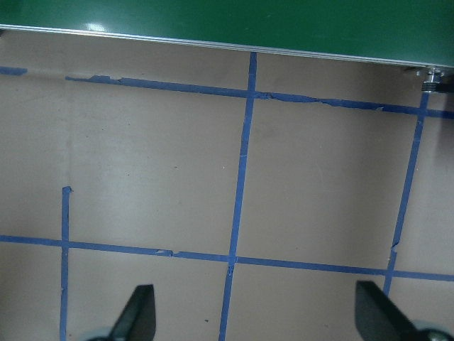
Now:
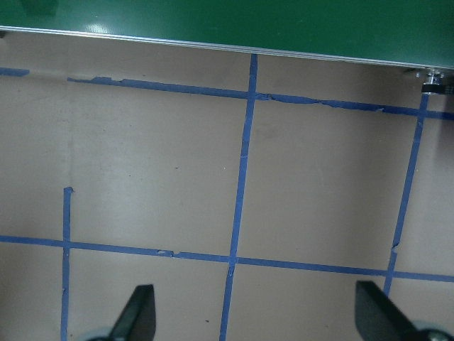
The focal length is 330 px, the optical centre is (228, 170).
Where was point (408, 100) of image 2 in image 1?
[409, 99]
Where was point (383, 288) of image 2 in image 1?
[383, 288]
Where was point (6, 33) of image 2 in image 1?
[4, 32]
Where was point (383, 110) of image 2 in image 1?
[383, 109]
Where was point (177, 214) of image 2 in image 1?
[176, 213]
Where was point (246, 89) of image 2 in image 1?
[245, 88]
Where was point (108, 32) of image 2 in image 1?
[107, 30]
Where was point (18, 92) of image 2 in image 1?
[16, 91]
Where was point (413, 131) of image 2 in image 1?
[414, 129]
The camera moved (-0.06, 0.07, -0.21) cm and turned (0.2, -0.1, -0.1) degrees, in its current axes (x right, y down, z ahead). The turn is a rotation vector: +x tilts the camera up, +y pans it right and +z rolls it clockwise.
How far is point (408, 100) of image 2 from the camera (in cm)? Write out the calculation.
Same point in image 1: (409, 99)
Lens distortion: small
With the camera's turn undone = (409, 99) rotated by (-0.2, 0.1, 0.1) degrees = (410, 100)
Disparity in x = 410 - 408 = 2 px, too small to triangulate
Depth ~ 45.2 cm
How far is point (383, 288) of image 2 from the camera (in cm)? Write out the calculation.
Same point in image 1: (383, 288)
Lens distortion: small
With the camera's turn undone = (383, 288) rotated by (-0.2, 0.1, 0.1) degrees = (384, 290)
Disparity in y = 290 - 288 = 2 px, too small to triangulate
Depth ~ 50.2 cm
